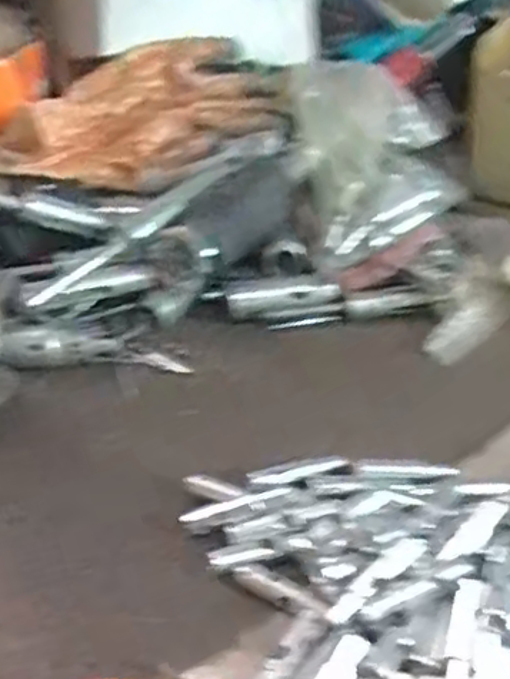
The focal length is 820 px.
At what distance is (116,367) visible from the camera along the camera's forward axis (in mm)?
498

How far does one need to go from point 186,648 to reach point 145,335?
0.742 ft

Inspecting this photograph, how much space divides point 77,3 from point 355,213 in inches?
9.68

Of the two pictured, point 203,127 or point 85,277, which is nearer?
point 85,277

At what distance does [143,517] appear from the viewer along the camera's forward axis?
1.321 ft

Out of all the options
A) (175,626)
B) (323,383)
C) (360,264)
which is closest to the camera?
(175,626)

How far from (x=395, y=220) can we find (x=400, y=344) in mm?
88

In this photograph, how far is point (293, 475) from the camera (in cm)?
42.2

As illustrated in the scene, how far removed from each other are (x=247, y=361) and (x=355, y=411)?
0.077m

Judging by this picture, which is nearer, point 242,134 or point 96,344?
point 96,344

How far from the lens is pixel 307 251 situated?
1.796 ft

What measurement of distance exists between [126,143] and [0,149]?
0.085 m

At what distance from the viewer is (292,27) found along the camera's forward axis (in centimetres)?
68.5

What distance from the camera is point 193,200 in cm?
54.1

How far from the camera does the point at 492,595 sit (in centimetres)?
32.8

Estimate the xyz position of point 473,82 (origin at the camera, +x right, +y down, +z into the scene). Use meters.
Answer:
(0.173, -0.201, 0.678)

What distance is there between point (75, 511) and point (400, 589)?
0.548 ft

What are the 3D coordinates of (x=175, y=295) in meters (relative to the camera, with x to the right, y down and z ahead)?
(-0.050, -0.026, 0.529)

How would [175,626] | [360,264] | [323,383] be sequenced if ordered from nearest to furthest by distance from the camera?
1. [175,626]
2. [323,383]
3. [360,264]

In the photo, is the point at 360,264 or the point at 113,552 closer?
the point at 113,552

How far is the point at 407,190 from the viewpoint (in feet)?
1.838

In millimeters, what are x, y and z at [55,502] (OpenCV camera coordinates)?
(-100, 82, 409)

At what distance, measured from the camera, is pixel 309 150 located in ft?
1.918
